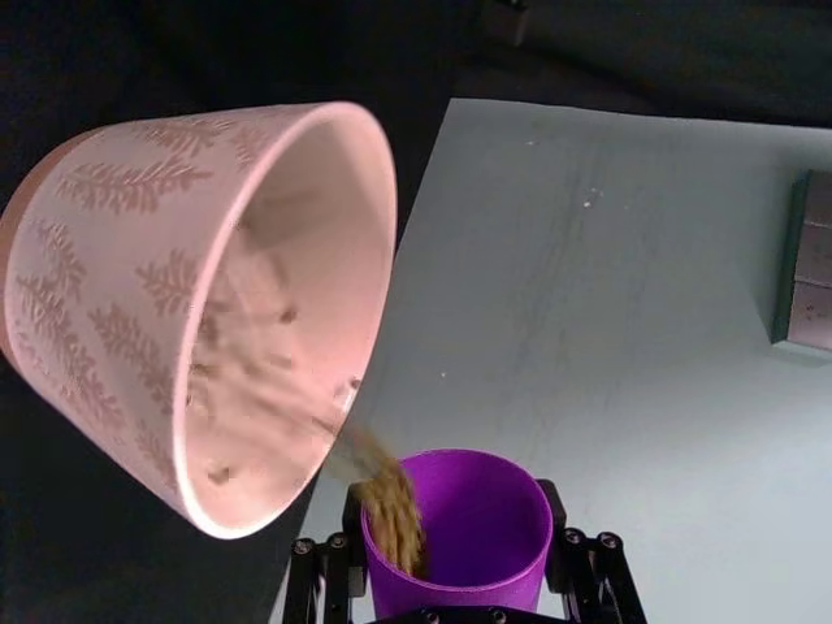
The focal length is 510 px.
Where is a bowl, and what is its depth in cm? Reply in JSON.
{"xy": [111, 248], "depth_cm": 11.4}
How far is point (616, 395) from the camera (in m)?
0.718
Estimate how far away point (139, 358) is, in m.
0.108
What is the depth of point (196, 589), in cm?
29.4
